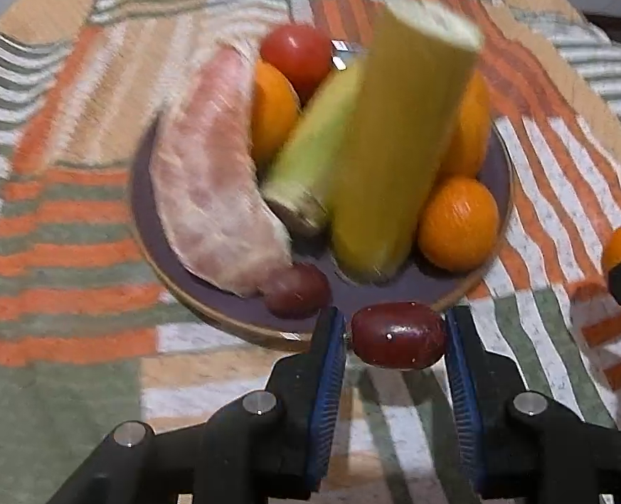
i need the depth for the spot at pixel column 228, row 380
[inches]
About 6.5 inches.
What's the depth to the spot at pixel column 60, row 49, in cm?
About 30.9 centimetres.
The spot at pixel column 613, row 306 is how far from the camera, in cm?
About 17.7 centimetres.
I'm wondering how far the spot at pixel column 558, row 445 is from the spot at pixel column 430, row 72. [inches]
About 4.1 inches.
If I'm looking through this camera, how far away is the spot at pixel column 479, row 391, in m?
About 0.077 metres.
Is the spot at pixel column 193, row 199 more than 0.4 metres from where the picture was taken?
No.
